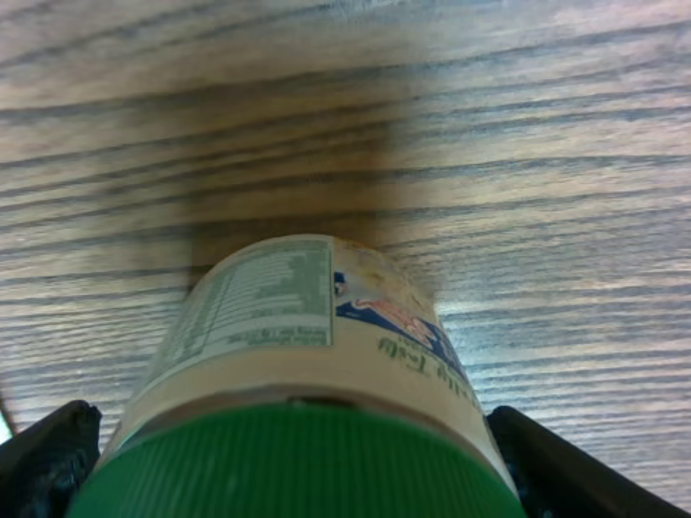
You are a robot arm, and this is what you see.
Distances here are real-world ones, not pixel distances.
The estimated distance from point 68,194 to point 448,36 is 92 mm.
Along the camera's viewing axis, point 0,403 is 127 mm out.
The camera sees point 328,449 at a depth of 59 mm.
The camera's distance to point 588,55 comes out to 100 mm.
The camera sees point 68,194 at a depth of 105 mm.
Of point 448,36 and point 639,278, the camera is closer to point 448,36.
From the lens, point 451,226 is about 114 mm away.
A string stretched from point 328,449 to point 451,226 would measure 69 mm.
